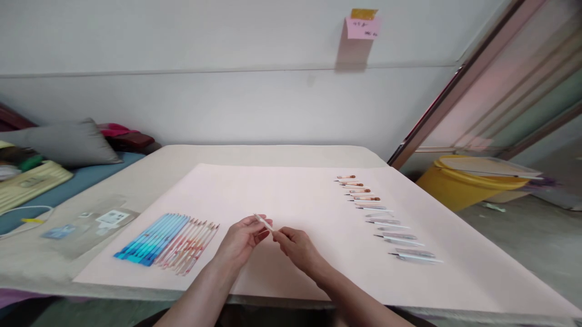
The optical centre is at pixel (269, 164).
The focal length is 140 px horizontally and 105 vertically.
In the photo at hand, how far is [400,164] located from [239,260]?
127.3 cm

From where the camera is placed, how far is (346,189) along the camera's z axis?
0.540m

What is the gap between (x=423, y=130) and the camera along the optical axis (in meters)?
0.821

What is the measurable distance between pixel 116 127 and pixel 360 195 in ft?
4.182

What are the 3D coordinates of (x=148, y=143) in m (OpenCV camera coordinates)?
(-0.732, -0.170, 0.868)

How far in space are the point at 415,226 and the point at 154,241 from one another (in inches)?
28.13

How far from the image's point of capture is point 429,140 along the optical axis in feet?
4.303

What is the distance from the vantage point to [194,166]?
2.295 ft

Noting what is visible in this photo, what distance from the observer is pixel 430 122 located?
0.781m

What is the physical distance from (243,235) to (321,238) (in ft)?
0.750

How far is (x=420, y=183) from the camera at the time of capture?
1014 millimetres

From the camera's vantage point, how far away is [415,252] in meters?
0.349

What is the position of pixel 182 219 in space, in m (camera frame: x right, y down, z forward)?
(-0.268, 0.227, 0.440)

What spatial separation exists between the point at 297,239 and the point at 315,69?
33.24 inches

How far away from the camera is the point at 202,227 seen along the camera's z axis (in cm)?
41.2

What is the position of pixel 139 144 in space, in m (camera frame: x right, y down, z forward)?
(-0.749, -0.148, 0.826)

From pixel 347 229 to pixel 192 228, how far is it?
437mm

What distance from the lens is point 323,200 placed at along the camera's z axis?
0.493 metres
